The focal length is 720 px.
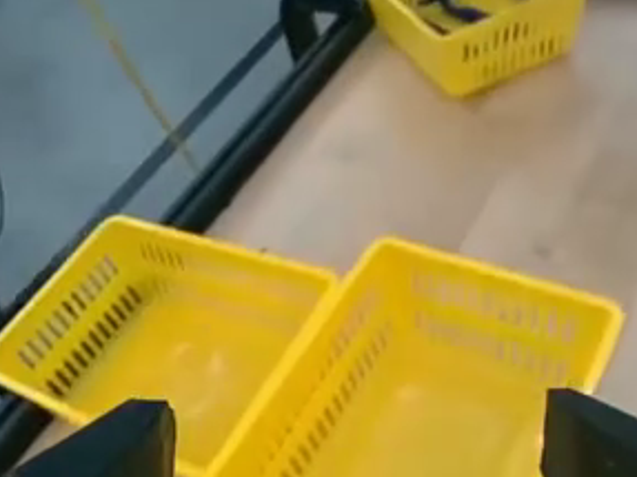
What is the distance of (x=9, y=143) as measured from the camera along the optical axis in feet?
7.63

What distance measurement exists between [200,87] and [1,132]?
2.358 feet

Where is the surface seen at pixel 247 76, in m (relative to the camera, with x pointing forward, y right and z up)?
(2.261, -0.223, 0.499)

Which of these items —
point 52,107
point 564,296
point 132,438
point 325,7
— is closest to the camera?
point 132,438

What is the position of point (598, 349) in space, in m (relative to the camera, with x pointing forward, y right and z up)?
(0.273, 0.105, -0.042)

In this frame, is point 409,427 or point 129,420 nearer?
point 129,420

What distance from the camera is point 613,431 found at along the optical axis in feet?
0.29

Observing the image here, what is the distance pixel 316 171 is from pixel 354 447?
20.7 centimetres

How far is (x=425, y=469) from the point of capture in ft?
1.02

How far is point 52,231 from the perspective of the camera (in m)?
1.94

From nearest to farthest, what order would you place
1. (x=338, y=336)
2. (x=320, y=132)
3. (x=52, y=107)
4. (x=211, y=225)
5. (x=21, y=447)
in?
(x=338, y=336) < (x=21, y=447) < (x=211, y=225) < (x=320, y=132) < (x=52, y=107)

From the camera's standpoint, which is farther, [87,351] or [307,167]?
[307,167]

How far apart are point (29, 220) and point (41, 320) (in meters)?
1.76

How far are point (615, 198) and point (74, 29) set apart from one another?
278.2cm

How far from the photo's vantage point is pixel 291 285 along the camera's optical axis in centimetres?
34.5

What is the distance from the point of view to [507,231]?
402 mm

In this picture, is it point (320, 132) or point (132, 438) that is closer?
point (132, 438)

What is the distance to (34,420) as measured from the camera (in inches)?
14.45

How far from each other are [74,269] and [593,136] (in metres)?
0.31

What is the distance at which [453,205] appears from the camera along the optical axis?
426 mm

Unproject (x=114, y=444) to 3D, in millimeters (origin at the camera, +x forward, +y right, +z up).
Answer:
(81, -24, -24)

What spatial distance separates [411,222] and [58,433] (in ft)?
0.75

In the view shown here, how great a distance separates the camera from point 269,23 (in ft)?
8.12
